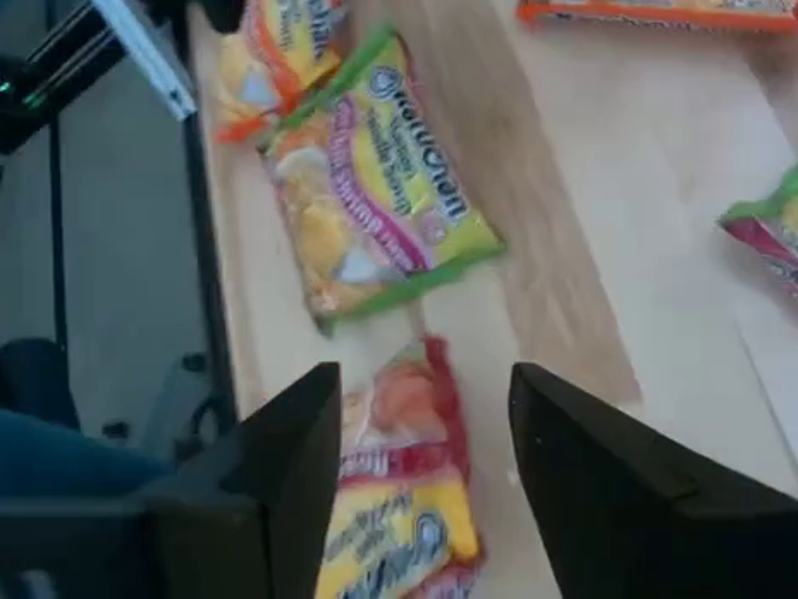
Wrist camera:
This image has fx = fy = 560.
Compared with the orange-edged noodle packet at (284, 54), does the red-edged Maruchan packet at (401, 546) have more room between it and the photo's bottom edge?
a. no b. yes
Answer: a.
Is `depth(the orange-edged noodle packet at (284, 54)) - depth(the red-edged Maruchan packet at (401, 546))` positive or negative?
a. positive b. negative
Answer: a.
